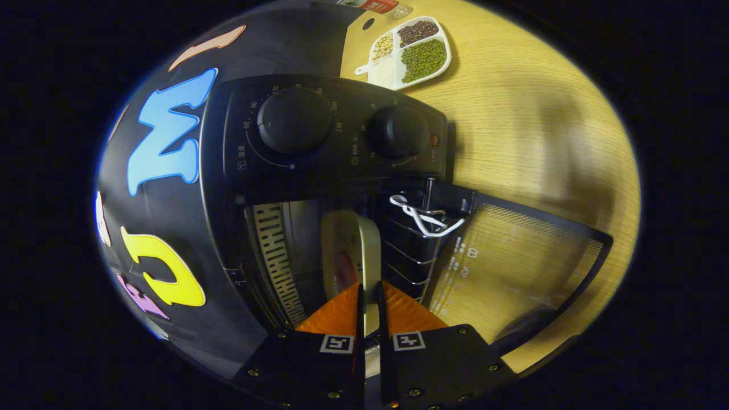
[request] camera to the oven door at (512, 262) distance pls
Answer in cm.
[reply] 12.0 centimetres.
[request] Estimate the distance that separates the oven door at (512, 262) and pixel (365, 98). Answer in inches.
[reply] 7.6 inches.
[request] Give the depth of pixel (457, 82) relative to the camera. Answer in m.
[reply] 0.126 metres.
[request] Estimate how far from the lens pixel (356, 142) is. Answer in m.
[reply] 0.107 metres.
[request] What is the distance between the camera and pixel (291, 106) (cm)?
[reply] 7.2 centimetres.
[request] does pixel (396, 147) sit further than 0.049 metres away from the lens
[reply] Yes.
